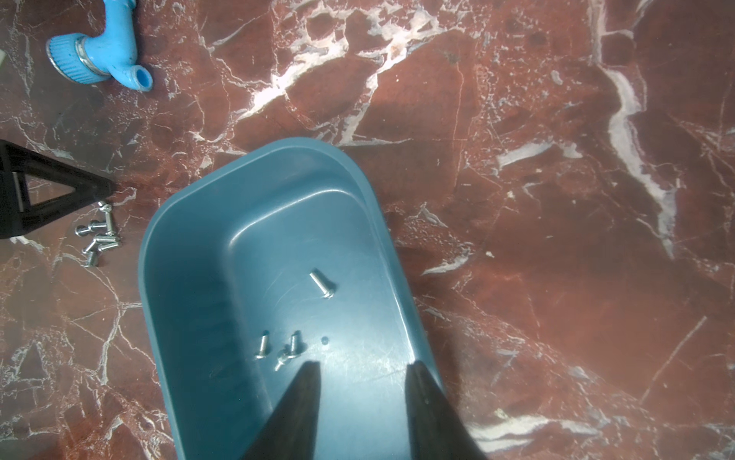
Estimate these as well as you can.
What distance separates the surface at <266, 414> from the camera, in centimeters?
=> about 21.2 cm
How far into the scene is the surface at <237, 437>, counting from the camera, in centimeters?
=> about 18.9 cm
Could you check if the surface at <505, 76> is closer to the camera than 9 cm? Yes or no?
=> no
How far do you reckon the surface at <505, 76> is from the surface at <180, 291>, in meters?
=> about 0.269 m
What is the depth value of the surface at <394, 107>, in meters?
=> about 0.197 m
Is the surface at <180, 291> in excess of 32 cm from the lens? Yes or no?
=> no
